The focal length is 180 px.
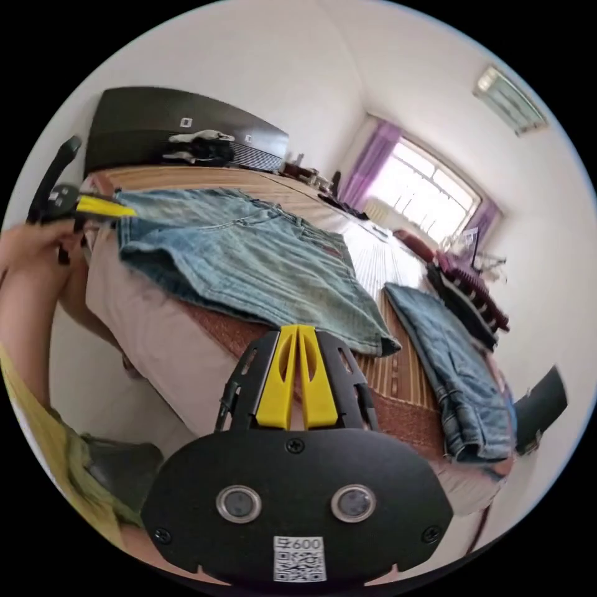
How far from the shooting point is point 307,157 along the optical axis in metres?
2.66

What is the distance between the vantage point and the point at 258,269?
30.4 centimetres

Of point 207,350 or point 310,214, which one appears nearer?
point 207,350

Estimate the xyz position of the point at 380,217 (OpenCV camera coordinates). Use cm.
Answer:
(230.8, -243.1, 428.5)

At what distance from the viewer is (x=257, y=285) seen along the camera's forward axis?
0.905 feet

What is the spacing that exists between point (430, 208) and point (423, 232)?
2.383ft

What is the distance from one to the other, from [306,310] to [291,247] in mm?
211

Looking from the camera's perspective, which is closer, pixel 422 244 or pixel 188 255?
pixel 188 255

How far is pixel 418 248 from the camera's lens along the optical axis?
1457mm

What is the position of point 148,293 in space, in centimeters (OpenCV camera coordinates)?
(-22.8, -1.6, 20.8)

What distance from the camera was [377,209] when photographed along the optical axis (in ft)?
13.85

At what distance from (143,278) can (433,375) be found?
0.52m

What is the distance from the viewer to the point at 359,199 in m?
4.09

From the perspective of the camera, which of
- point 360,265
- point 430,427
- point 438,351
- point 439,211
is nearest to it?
point 430,427

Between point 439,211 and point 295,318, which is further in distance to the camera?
point 439,211

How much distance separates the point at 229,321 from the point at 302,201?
40.98 inches

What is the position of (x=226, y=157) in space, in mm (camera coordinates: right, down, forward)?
(-543, -1108, 976)

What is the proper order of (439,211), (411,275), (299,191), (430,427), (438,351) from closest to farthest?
1. (430,427)
2. (438,351)
3. (411,275)
4. (299,191)
5. (439,211)

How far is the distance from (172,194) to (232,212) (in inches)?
8.92

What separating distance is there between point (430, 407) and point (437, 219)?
222.17 inches

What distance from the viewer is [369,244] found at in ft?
2.92

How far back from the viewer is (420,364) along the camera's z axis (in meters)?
0.28

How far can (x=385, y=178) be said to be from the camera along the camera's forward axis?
3780 millimetres
